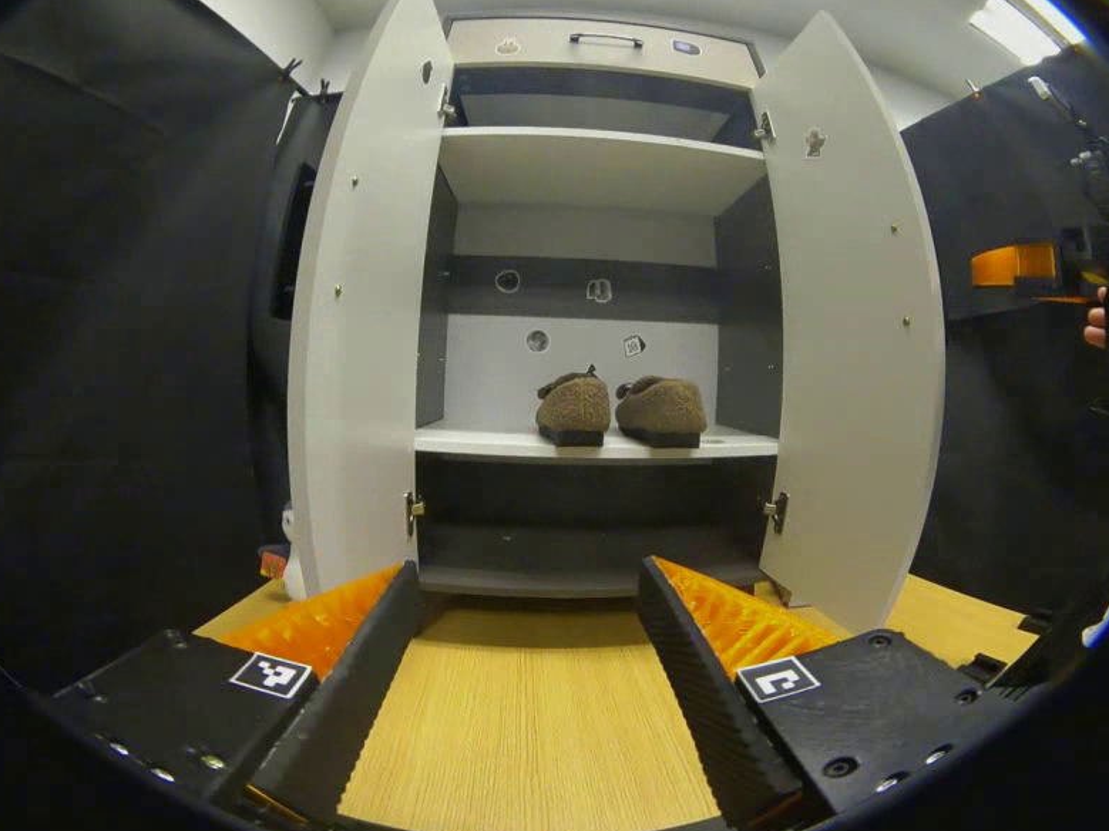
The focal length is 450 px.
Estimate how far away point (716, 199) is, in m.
0.68
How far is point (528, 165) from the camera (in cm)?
61.0
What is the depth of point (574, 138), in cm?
52.3
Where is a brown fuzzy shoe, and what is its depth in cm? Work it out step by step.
Pixel: (573, 410)
Edges: (536, 412), (607, 404)
Size in pixels = √((607 - 536)² + (412 - 404)²) = 71 px
Real size ≈ 8.1 cm
Distance = focal length × real size / size in pixels = 450 × 8.1 / 71 = 51.3 cm
